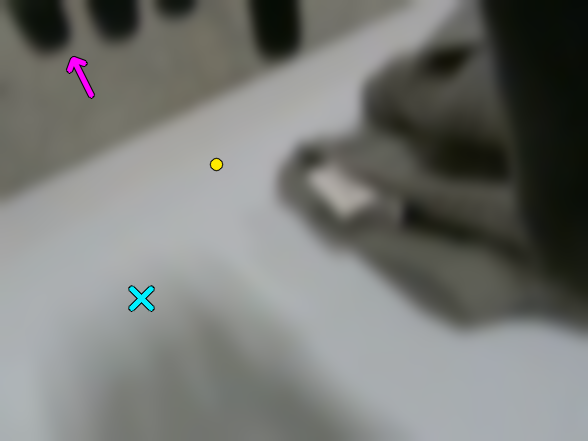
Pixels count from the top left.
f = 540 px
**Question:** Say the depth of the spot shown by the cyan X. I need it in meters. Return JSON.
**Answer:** {"estimate_m": 0.339}

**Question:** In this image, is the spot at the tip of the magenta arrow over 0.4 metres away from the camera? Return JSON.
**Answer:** {"estimate": true}

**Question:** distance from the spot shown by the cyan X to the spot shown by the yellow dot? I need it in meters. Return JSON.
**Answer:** {"estimate_m": 0.167}

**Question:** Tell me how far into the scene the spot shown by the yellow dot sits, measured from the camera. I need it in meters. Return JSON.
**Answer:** {"estimate_m": 0.472}

